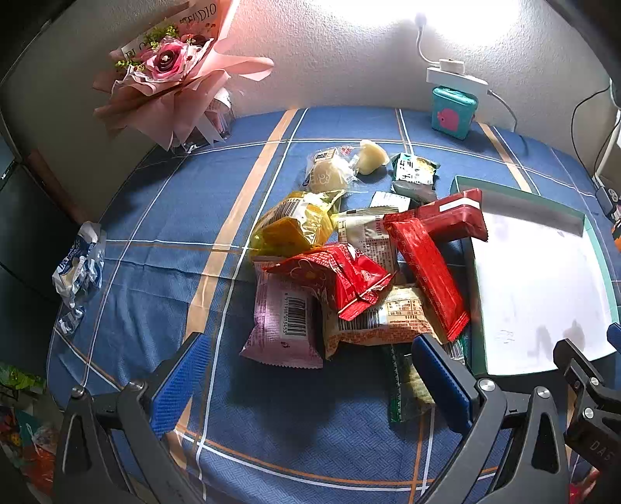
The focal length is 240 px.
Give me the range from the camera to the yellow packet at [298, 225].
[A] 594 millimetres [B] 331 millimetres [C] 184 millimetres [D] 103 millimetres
[C] 184 millimetres
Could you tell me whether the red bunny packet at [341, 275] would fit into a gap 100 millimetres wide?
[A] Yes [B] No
[A] Yes
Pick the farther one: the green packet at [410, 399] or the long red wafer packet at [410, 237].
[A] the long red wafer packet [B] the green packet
[A] the long red wafer packet
